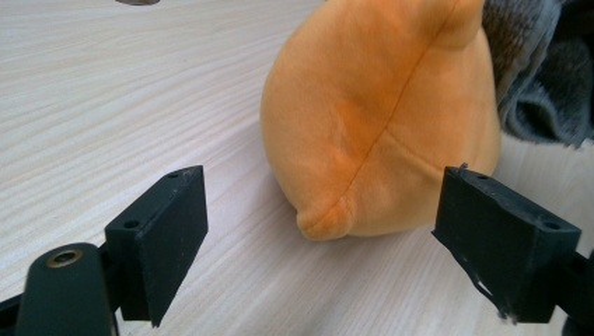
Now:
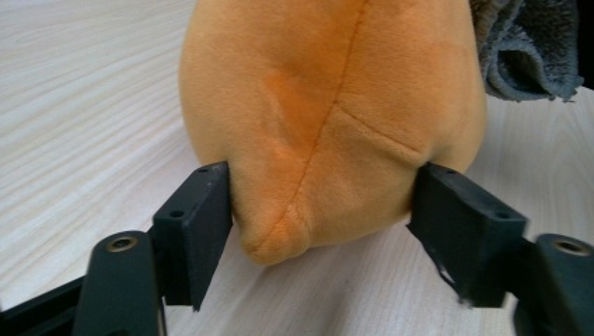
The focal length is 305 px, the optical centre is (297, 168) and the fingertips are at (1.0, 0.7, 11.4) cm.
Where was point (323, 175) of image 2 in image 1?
[369, 178]
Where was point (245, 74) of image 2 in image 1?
[322, 100]
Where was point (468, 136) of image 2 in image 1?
[480, 164]
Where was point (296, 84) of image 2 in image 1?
[359, 112]
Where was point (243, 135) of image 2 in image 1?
[313, 142]
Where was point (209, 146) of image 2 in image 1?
[282, 147]
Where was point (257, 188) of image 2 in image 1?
[318, 182]
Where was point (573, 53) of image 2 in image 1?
[586, 109]
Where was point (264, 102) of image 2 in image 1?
[333, 121]
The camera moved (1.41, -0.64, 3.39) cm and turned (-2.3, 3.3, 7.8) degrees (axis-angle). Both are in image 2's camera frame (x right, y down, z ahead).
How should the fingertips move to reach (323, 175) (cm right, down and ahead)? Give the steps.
In image 1: (369, 178)
Lens distortion: small
Corrected for the turn = (369, 178) rotated by (2.3, -3.3, -7.8) degrees = (351, 157)
Disparity in x = 351 − 323 = 28 px
Pixels from centre = 351 − 297 = 54 px
Depth = (focal length × move right − pixels from centre × move ahead) / disparity = (305 × 1.41 − 54 × 3.39) / 28 = (430.05 − 183.06) / 28 = 246.99 / 28 = 8.8 cm
Right of the camera = (x − centre x) × depth / focal length = (323 − 297) × 8.8 / 305 = 0.8 cm
Down from the camera = (y − centre y) × depth / focal length = (175 − 168) × 8.8 / 305 = 0.2 cm
Offset = (right, down, depth) − fingertips = (0.8, 0.2, 8.8) − (1.0, 0.7, 11.4) = (-0.2, -0.5, -2.6) cm
Would the fingertips close on that exact spot? maybe
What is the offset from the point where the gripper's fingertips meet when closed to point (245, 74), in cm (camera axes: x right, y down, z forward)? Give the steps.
In image 1: (322, 100)
Lens distortion: small
Corrected for the turn = (322, 100) rotated by (2.3, -3.3, -7.8) degrees = (294, 86)
Disparity in x = 294 − 245 = 49 px
Pixels from centre = 294 − 297 = -3 px
Depth = (focal length × move right − pixels from centre × move ahead) / disparity = (305 × 1.41 − (-3) × 3.39) / 49 = (430.05 − (-10.17)) / 49 = 440.22 / 49 = 9.0 cm
Right of the camera = (x − centre x) × depth / focal length = (245 − 297) × 9.0 / 305 = -1.5 cm
Down from the camera = (y − centre y) × depth / focal length = (74 − 168) × 9.0 / 305 = -2.8 cm
Offset = (right, down, depth) − fingertips = (-1.5, -2.8, 9.0) − (1.0, 0.7, 11.4) = (-2.5, -3.5, -2.4) cm
Would the fingertips close on that exact spot? no
